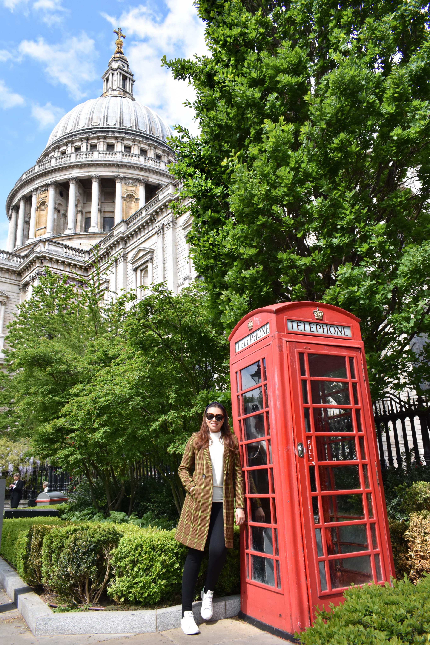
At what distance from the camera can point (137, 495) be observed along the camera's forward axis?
41.1 feet

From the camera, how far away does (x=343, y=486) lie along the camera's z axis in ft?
15.3

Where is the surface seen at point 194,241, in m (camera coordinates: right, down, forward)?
(-0.36, -1.44, 8.22)

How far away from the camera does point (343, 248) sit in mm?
6691

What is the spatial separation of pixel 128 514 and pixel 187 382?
167 inches

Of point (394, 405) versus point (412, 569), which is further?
point (394, 405)

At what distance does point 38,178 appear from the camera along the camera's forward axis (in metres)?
62.9

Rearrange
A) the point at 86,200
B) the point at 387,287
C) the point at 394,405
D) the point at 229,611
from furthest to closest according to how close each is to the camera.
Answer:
the point at 86,200, the point at 394,405, the point at 387,287, the point at 229,611

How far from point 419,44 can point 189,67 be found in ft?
12.6

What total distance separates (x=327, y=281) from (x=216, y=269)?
1.84m

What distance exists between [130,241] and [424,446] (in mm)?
34699

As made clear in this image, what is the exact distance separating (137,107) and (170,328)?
73.7 meters

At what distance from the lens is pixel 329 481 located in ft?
15.2

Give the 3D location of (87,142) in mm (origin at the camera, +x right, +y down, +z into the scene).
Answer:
(-17949, -25449, 65250)

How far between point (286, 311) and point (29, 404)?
1208 centimetres

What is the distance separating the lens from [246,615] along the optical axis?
4980 mm

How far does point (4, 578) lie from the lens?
797 cm

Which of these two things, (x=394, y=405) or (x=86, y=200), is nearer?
(x=394, y=405)

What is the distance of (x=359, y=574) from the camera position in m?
4.50

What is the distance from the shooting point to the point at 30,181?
64.2 meters

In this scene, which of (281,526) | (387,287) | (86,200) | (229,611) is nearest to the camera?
(281,526)

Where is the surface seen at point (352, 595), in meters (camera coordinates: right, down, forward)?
(1.03, 2.05, 3.46)

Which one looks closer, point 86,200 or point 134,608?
point 134,608
